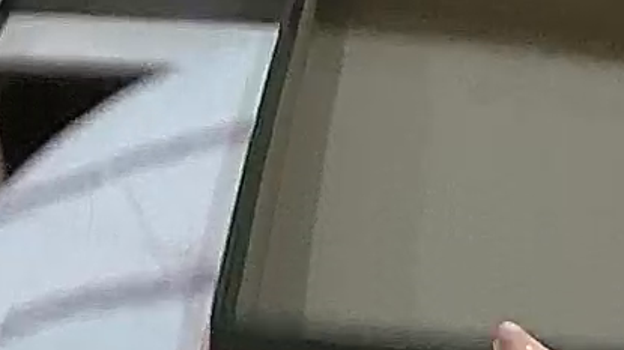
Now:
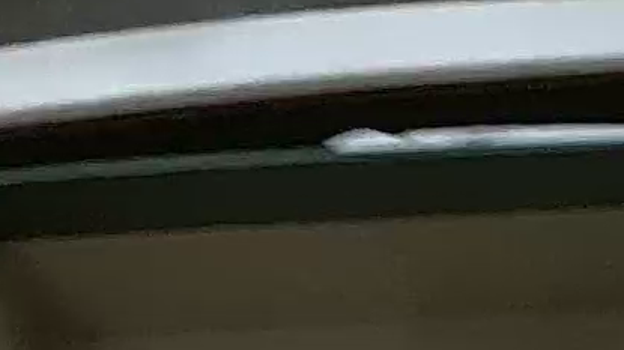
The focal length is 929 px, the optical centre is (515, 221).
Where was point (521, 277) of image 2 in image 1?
out of view
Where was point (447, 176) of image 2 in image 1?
out of view
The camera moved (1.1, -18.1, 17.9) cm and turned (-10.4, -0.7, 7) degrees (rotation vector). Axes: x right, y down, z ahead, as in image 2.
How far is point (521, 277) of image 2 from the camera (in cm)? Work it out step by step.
Same point in image 1: out of view, so can't triangulate
Depth ≈ 19.2 cm
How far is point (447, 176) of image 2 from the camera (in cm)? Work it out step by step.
Same point in image 1: out of view, so can't triangulate
Depth ≈ 17.2 cm
